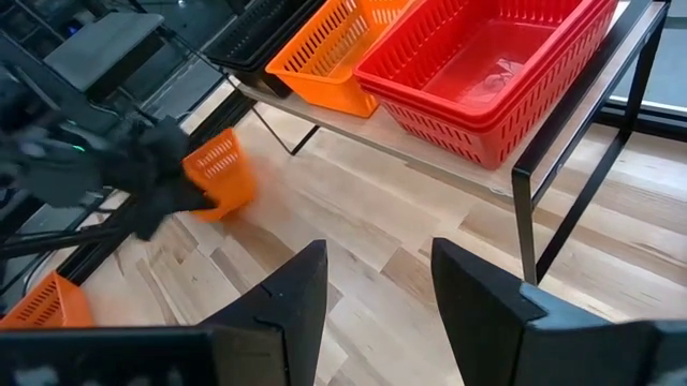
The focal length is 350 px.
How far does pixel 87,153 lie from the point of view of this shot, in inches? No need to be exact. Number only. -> 13
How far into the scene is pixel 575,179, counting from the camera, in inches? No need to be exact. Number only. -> 15
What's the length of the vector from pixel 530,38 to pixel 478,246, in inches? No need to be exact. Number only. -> 8
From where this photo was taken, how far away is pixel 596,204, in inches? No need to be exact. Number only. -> 14
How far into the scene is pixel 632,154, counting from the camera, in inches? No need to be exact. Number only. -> 14
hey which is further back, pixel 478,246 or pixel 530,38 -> pixel 478,246
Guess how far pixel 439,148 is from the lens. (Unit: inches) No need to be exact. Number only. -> 11
